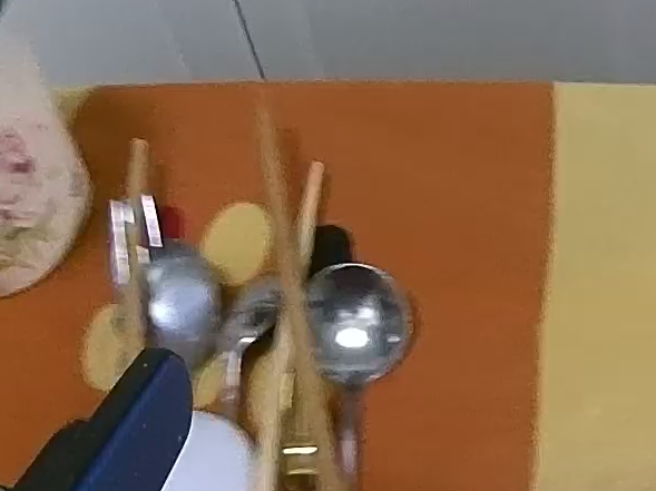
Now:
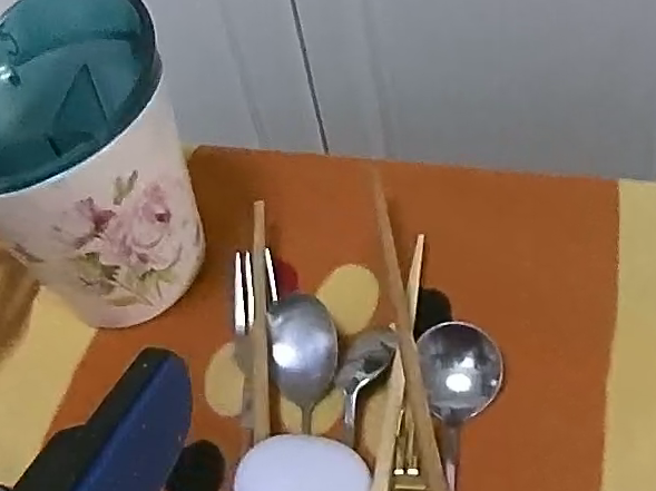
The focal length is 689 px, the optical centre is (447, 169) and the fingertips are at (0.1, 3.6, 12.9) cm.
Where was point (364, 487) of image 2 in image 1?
[249, 468]
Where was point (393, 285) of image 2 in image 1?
[278, 224]
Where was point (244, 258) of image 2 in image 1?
[120, 207]
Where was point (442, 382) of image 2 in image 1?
[332, 338]
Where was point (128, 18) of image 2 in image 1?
out of view
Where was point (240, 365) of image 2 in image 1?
[118, 330]
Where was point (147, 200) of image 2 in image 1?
[0, 149]
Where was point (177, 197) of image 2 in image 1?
[41, 143]
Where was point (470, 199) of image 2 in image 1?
[377, 118]
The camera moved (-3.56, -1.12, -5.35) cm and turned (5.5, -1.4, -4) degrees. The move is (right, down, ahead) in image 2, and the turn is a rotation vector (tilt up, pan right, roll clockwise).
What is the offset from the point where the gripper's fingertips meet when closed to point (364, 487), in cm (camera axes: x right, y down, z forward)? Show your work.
In image 1: (249, 468)
Lens distortion: too large to triangulate
Depth ≈ 24.8 cm
Right of the camera ≈ -3.2 cm
Down from the camera ≈ 12.4 cm
From the fingertips = (right, down, depth) − fingertips = (-3.2, 12.4, 24.8) − (0.1, 3.6, 12.9) = (-3.3, 8.8, 11.9) cm
Between the fingers? no
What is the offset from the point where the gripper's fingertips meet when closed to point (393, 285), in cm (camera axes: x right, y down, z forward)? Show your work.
In image 1: (278, 224)
Lens distortion: small
Without the rotation = (278, 224) rotated by (-5.5, 1.4, 4) degrees = (288, 279)
Parallax in x = 288 − 393 = -105 px
Pixels from centre = 288 − 447 = -159 px
Depth = (focal length × move right − pixels from centre × move ahead) / parallax = (689 × (-3.56) − (-159) × (-5.35)) / (-105) = (-2452.84 − 850.65) / (-105) = -3303.49 / (-105) = 31.5 cm
Right of the camera = (x − centre x) × depth / focal length = (393 − 447) × 31.5 / 689 = -2.5 cm
Down from the camera = (y − centre y) × depth / focal length = (285 − 169) × 31.5 / 689 = 5.3 cm
From the fingertips = (right, down, depth) − fingertips = (-2.5, 5.3, 31.5) − (0.1, 3.6, 12.9) = (-2.6, 1.7, 18.6) cm
Between the fingers? no
